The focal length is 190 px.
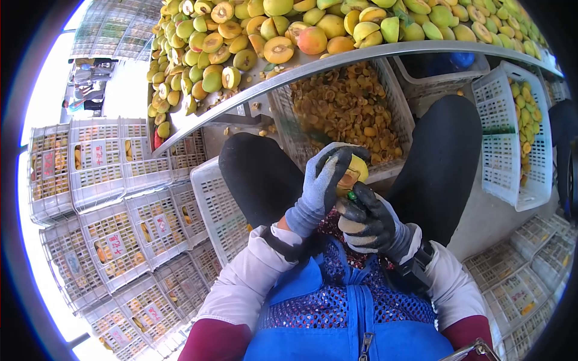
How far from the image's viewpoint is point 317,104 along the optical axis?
0.61 m

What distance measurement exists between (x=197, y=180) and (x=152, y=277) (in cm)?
54.6

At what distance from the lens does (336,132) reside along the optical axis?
65.9 cm

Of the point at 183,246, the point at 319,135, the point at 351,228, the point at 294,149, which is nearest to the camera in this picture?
the point at 351,228

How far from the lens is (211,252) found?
95.1cm

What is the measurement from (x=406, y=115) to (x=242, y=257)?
48.2 cm

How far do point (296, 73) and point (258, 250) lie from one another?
1.040 feet

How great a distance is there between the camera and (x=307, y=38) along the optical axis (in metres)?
0.27

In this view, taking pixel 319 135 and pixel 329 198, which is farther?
pixel 319 135

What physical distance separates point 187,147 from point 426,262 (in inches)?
43.02

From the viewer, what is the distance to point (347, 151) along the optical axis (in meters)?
0.23

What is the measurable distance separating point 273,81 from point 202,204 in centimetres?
61.4

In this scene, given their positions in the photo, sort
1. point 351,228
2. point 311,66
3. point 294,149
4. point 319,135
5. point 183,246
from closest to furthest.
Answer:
point 351,228
point 311,66
point 294,149
point 319,135
point 183,246

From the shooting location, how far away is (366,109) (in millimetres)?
564

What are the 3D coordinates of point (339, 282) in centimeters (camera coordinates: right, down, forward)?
(5.4, 14.1, 23.5)

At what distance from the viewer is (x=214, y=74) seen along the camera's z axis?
0.36 meters

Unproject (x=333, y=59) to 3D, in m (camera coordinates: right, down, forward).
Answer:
(0.055, -0.218, 0.270)

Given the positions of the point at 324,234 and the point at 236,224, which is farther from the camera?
the point at 236,224

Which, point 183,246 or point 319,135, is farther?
point 183,246

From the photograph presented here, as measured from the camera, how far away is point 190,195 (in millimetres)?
888

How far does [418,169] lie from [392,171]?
5.87 inches

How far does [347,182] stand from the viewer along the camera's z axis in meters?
0.26

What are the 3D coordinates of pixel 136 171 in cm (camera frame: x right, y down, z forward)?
(-72.4, -5.1, 56.3)
